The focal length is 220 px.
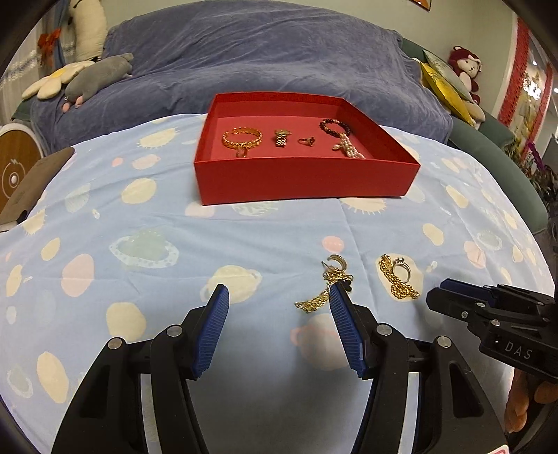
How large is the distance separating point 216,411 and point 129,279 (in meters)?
0.117

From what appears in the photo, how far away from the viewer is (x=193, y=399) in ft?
0.314

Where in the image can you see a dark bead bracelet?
(332, 125)

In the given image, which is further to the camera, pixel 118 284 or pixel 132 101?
pixel 132 101

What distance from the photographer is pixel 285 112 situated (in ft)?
1.160

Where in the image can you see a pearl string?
[350, 148]

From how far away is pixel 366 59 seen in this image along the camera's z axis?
89.6cm

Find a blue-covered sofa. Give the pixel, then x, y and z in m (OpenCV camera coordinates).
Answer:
(265, 56), at (-0.077, -0.901, 0.819)

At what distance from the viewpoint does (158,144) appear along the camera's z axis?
0.269 meters

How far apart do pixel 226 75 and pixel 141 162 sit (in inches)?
25.29

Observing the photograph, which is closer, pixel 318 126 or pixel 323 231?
pixel 323 231

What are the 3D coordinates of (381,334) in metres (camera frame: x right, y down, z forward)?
(0.039, 0.039, 0.071)

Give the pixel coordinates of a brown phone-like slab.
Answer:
(31, 181)

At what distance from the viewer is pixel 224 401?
98mm

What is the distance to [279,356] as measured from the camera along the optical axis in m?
0.122

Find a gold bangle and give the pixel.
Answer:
[241,136]

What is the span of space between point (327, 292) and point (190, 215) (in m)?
0.138

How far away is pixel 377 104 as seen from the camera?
0.743 m

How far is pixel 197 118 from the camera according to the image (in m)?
0.326

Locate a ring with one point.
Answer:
(307, 140)

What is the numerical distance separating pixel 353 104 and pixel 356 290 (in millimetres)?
852

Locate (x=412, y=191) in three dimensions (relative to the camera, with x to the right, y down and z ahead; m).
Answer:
(0.185, -0.061, 0.258)

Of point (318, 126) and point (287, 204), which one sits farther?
point (318, 126)
